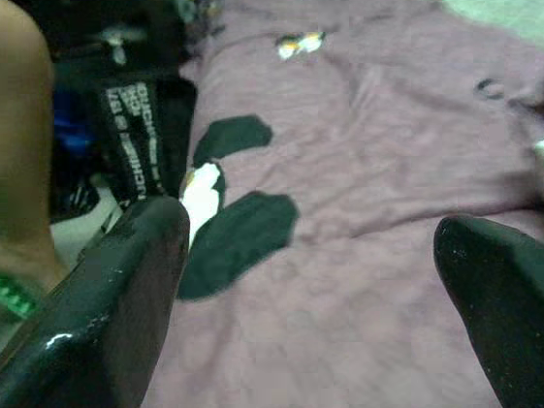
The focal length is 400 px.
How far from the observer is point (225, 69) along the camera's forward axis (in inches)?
23.56

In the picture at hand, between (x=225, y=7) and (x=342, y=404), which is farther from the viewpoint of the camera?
(x=225, y=7)

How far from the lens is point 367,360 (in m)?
0.17

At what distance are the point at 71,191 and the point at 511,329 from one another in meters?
1.15

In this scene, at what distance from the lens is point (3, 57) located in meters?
0.52

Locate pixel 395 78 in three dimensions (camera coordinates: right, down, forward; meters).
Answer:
(0.141, -0.143, 0.447)

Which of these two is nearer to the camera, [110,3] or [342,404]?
[342,404]

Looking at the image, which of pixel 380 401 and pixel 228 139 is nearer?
pixel 380 401

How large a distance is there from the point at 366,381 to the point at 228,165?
0.791ft

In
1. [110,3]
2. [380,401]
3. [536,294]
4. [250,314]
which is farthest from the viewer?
[110,3]

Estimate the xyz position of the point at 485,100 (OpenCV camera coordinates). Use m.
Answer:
(0.208, -0.101, 0.376)

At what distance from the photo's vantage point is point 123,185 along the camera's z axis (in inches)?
37.65

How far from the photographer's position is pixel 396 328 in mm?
184

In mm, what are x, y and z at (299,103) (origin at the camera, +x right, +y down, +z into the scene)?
(31, -116, 453)

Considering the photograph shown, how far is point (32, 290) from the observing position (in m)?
0.80

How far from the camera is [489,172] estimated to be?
0.28m

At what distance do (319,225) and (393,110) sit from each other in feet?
0.64

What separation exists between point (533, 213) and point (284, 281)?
160 millimetres

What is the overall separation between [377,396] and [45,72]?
0.61m

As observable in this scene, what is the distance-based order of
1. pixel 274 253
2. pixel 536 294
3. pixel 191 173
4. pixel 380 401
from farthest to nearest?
pixel 191 173 > pixel 274 253 > pixel 380 401 > pixel 536 294

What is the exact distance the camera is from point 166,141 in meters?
0.94

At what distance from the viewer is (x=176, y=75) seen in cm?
95.9

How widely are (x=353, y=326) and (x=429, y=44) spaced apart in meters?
0.47
